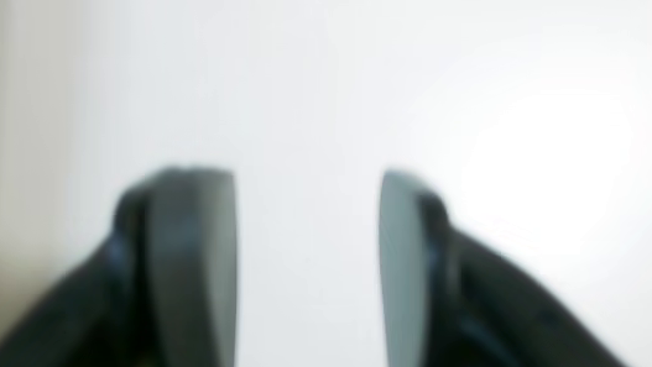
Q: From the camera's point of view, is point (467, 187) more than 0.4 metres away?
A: no
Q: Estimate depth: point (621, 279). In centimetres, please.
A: It's 20.7 centimetres away.
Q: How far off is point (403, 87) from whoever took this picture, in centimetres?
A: Maybe 19.7 centimetres.
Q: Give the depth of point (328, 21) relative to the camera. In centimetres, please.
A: Estimated at 19.4 centimetres.
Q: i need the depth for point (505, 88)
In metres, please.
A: It's roughly 0.205 metres from the lens.
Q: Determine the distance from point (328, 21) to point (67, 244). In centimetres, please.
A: Close to 9.2 centimetres.
